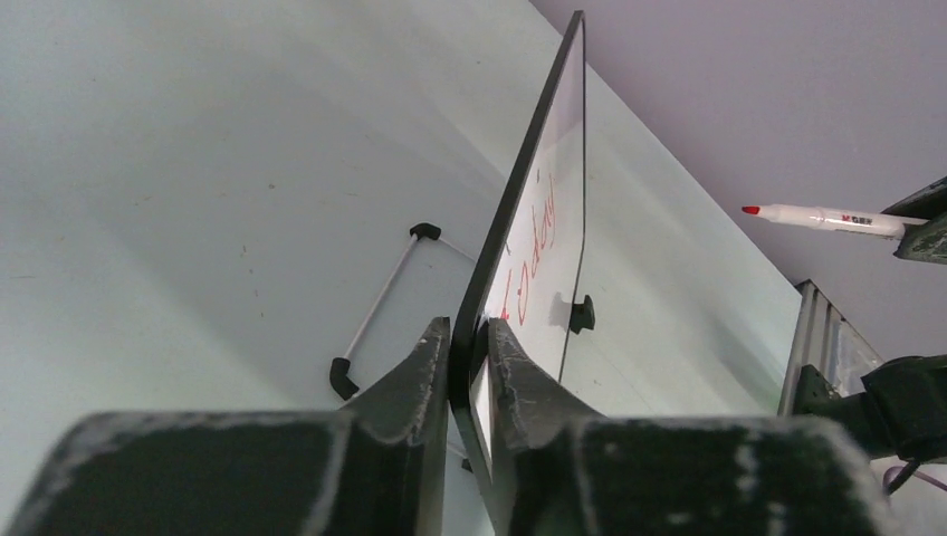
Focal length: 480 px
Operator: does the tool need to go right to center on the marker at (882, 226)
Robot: Yes
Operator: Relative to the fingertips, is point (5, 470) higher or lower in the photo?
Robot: Lower
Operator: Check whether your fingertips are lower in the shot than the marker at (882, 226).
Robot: Yes
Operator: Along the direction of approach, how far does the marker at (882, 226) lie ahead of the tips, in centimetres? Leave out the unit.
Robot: 6.7
